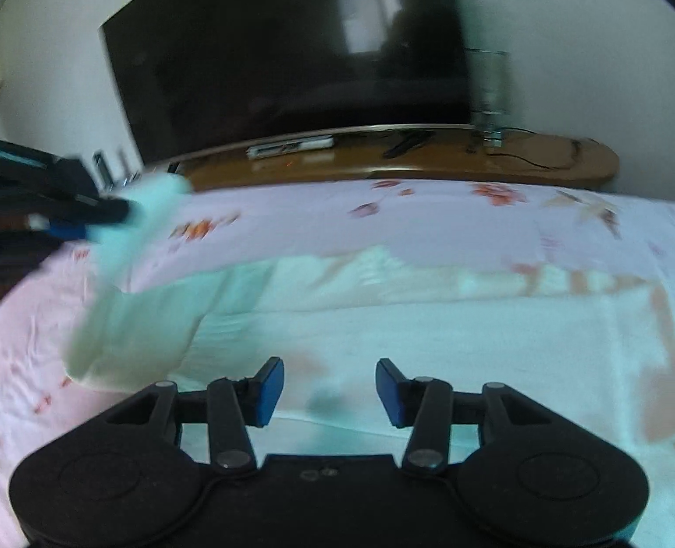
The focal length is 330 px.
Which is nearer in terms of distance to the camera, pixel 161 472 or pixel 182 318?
pixel 161 472

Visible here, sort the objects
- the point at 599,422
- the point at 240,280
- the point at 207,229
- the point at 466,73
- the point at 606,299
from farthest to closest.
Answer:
1. the point at 466,73
2. the point at 207,229
3. the point at 240,280
4. the point at 606,299
5. the point at 599,422

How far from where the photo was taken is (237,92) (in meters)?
0.845

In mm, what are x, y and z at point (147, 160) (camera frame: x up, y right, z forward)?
(464, -752, 1089)

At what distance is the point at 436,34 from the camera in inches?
23.78

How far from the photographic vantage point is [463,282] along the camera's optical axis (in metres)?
0.249

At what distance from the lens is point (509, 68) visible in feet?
2.541

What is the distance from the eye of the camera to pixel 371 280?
26.6 cm

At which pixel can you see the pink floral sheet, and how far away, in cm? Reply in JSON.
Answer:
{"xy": [426, 218], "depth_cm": 34.5}

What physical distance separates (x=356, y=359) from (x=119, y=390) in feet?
0.634

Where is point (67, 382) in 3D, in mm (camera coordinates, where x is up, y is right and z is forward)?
(-100, -258, 218)

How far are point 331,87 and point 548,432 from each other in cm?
90.4

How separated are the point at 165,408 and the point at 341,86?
884mm

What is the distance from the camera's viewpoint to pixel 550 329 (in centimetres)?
19.2

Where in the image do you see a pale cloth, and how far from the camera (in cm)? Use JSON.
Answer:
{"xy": [470, 341], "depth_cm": 20.1}

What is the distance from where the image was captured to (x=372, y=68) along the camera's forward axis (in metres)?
0.715

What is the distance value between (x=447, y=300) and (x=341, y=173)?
1.983ft

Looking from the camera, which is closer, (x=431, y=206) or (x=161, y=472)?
(x=161, y=472)

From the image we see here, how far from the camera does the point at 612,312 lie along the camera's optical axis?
0.183 m
